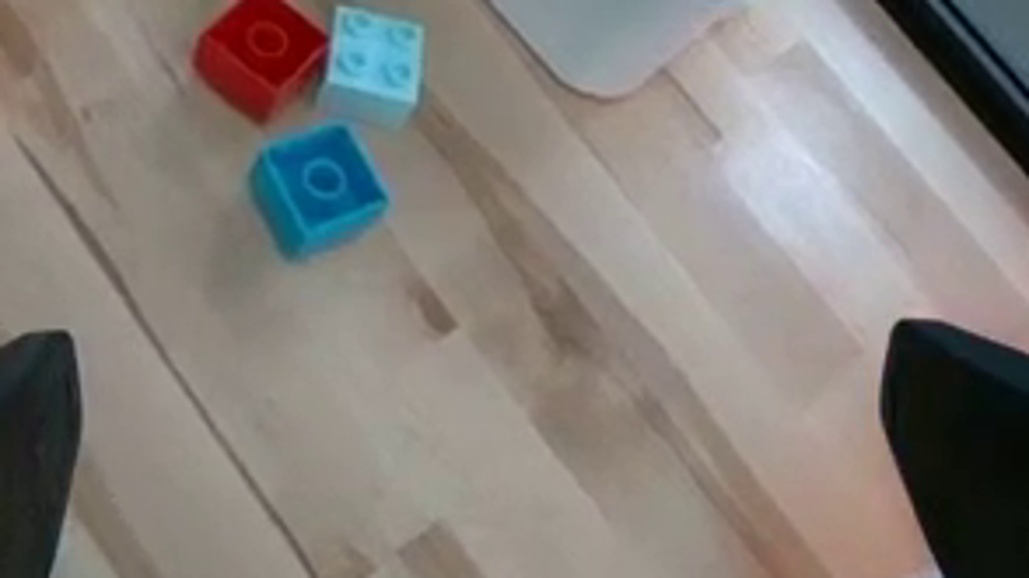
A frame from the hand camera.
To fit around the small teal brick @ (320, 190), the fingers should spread 1.5 inches.
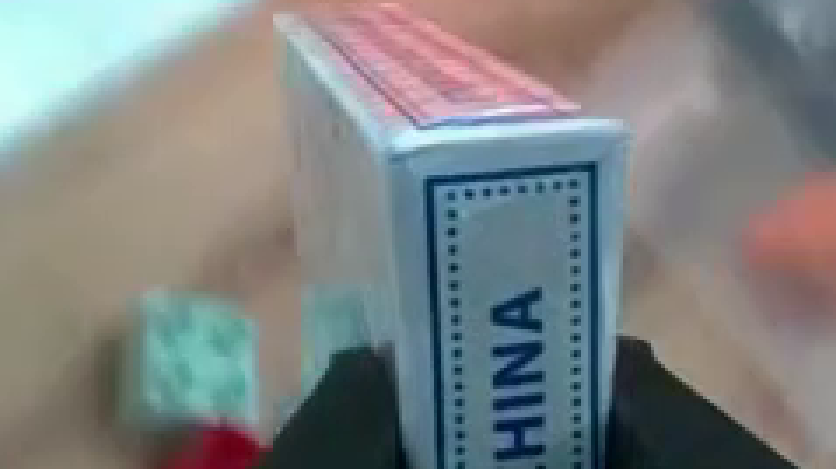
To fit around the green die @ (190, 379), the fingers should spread 1.3 inches.
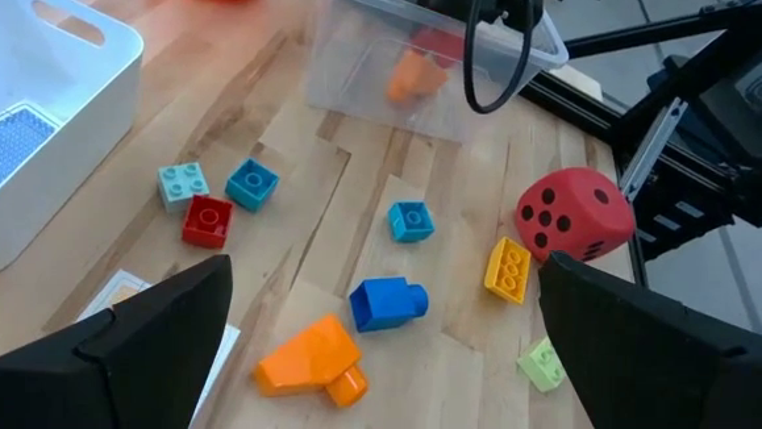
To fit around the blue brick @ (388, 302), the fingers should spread 1.5 inches.
